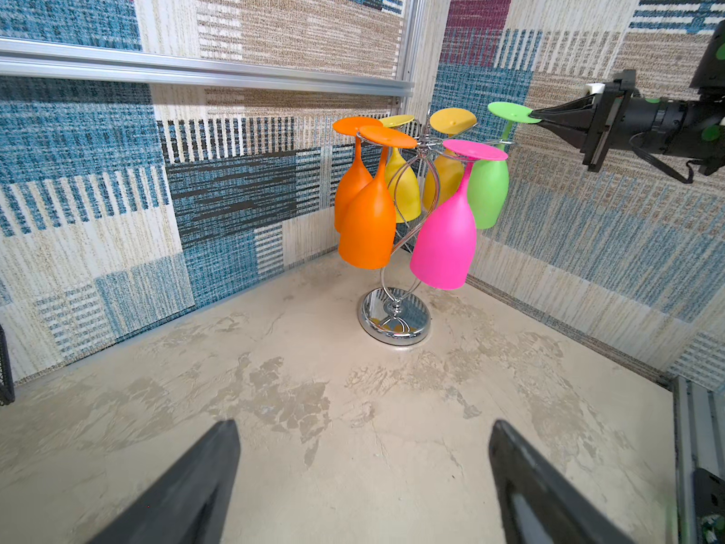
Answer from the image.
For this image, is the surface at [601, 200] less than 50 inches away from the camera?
yes
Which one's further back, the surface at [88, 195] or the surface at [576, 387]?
the surface at [576, 387]
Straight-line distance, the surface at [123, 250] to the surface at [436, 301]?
23 inches
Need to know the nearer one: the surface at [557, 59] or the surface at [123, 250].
the surface at [123, 250]
